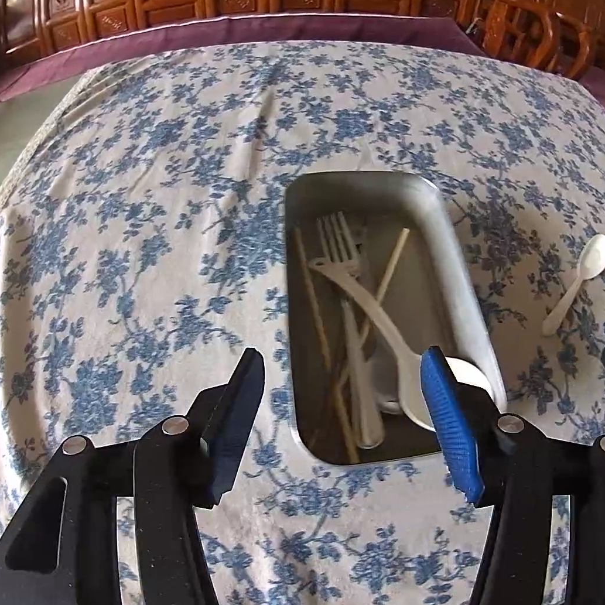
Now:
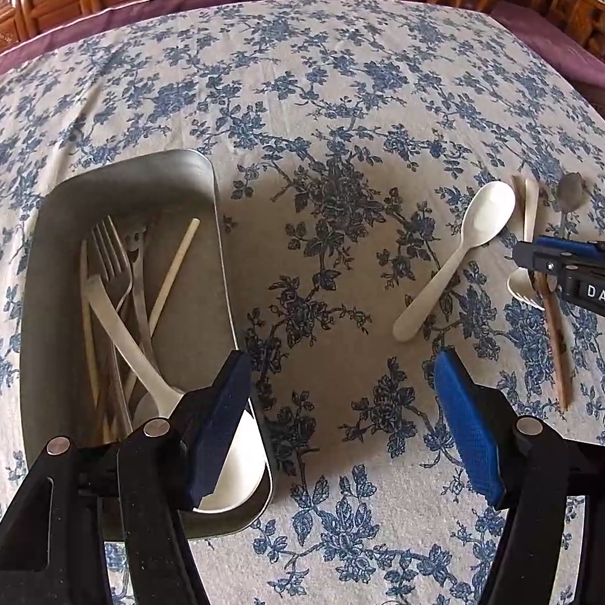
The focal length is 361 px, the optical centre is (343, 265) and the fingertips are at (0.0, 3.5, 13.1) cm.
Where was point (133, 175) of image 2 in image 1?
[366, 185]
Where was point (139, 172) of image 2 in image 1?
[371, 184]
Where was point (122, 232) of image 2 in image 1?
[344, 228]
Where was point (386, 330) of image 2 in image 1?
[536, 328]
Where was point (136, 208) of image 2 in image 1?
[354, 210]
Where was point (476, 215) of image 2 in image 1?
[586, 257]
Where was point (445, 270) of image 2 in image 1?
[569, 293]
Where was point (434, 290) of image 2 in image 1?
[564, 306]
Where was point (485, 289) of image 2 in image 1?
[592, 309]
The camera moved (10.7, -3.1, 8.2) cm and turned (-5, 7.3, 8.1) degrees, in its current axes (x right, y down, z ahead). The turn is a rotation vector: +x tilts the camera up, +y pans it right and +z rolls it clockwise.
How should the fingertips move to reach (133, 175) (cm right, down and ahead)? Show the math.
In image 1: (366, 185)
Lens distortion: too large to triangulate
Estimated depth ≈ 20.0 cm
Right of the camera ≈ -13.6 cm
Down from the camera ≈ -5.8 cm
Offset = (right, down, depth) - fingertips = (-13.6, -5.8, 20.0) - (0.0, 3.5, 13.1) = (-13.6, -9.3, 6.9) cm
Between the fingers? no
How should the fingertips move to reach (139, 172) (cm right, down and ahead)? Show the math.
In image 1: (371, 184)
Lens distortion: too large to triangulate
Estimated depth ≈ 19.9 cm
Right of the camera ≈ -13.1 cm
Down from the camera ≈ -5.9 cm
Offset = (right, down, depth) - fingertips = (-13.1, -5.9, 19.9) - (0.0, 3.5, 13.1) = (-13.1, -9.4, 6.8) cm
Between the fingers? no
